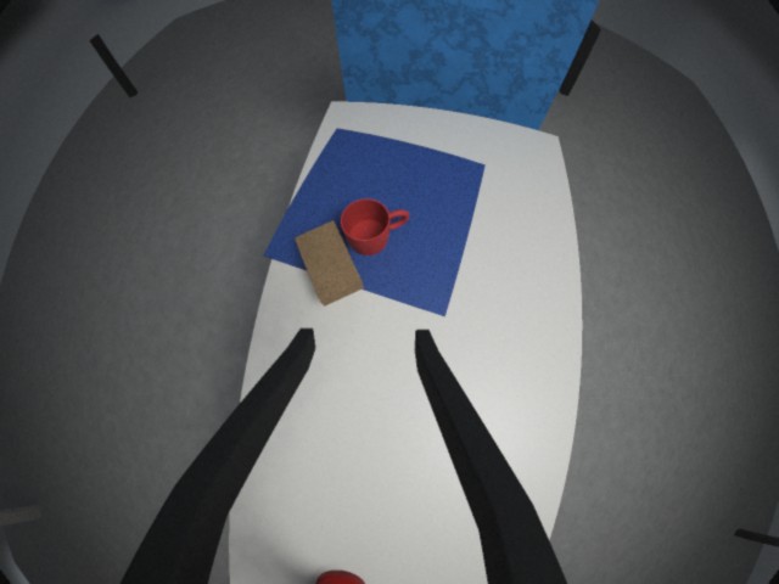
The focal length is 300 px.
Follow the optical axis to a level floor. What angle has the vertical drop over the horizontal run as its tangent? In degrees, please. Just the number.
73
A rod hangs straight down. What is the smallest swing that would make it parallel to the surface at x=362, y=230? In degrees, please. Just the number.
89
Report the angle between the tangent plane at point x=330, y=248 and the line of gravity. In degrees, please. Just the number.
90
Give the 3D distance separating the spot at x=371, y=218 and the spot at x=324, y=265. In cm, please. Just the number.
12.3
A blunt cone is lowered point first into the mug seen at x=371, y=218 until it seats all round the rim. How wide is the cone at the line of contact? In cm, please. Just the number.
7.1
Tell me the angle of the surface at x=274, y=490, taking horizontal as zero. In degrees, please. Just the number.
0
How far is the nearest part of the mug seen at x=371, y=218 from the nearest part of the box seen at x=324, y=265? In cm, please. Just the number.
0.6
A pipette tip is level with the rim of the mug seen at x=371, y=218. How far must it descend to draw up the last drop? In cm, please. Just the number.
5.7
